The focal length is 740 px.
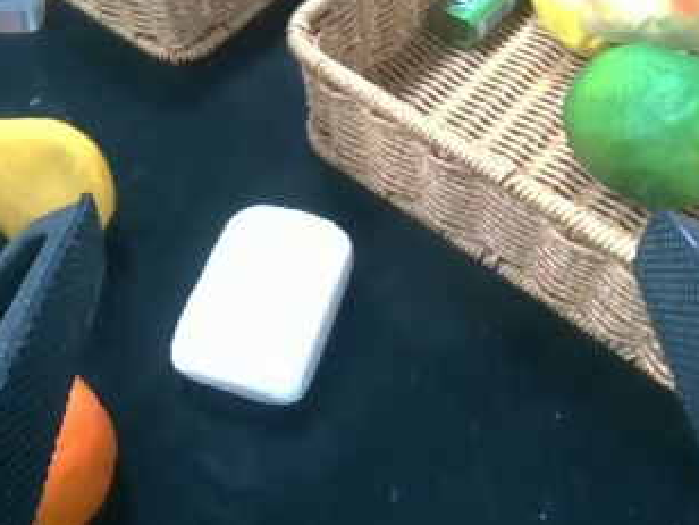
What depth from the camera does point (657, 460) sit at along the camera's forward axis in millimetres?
288

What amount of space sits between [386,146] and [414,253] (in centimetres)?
5.2

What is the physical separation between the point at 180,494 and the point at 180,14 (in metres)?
0.255

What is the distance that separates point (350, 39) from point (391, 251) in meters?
0.111

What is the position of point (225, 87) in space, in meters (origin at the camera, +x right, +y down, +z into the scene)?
(-0.070, -0.098, 0.413)

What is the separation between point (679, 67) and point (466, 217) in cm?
10.2

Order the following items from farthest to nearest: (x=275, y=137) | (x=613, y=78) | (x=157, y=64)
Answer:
(x=157, y=64) → (x=275, y=137) → (x=613, y=78)

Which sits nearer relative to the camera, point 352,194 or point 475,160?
point 475,160

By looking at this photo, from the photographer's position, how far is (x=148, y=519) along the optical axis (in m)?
0.288

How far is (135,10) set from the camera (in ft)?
1.337

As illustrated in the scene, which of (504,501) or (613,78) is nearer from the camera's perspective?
(504,501)

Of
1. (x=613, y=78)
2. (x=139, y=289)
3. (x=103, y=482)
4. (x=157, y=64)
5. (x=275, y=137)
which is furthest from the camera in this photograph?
(x=157, y=64)

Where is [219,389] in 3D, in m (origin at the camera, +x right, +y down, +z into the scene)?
(-0.056, 0.055, 0.316)

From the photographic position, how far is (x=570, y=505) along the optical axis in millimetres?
281

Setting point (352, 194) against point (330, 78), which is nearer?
point (330, 78)

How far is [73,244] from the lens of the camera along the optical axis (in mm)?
111

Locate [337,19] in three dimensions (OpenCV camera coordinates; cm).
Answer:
(-0.6, -11.7, 35.4)

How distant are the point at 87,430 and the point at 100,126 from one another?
20.4 cm

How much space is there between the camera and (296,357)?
0.301m

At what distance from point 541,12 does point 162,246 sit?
227 mm

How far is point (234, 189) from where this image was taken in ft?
1.225

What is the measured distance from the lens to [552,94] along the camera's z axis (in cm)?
38.8

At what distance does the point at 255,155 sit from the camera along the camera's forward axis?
38.4 cm
